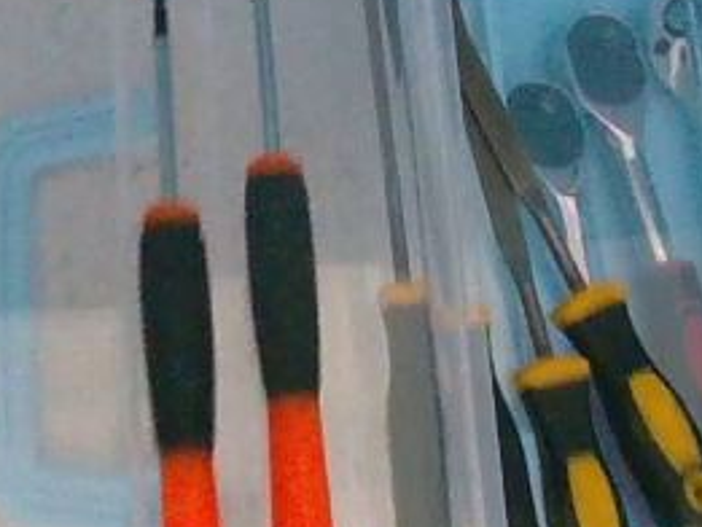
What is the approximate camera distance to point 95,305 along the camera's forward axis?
0.993 ft

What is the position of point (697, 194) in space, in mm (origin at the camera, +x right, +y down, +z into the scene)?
(109, -21, 337)

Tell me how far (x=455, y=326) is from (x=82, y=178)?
0.456 feet

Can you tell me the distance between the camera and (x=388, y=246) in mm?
235

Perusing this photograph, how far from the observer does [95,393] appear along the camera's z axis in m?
0.30

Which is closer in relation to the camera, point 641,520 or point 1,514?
point 641,520

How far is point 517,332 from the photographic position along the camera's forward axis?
23.7 cm

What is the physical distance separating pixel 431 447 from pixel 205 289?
6.1 cm

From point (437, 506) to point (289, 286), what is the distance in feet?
0.19

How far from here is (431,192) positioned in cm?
24.1

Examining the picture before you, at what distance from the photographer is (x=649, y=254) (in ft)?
1.07

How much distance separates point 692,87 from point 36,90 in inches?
8.11

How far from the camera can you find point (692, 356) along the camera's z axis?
1.012ft

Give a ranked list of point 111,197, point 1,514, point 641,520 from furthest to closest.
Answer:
point 111,197, point 1,514, point 641,520

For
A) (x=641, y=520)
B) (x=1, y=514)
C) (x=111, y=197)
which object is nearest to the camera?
(x=641, y=520)

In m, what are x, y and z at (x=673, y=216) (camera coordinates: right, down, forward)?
(0.100, -0.014, 0.334)

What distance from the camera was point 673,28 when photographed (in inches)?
13.53

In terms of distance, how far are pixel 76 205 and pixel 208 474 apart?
0.15m

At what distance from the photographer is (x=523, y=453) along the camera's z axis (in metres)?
0.22

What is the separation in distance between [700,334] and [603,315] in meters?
0.09

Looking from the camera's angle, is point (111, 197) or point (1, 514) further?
point (111, 197)

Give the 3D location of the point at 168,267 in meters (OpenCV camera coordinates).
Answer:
(-0.033, 0.001, 0.189)
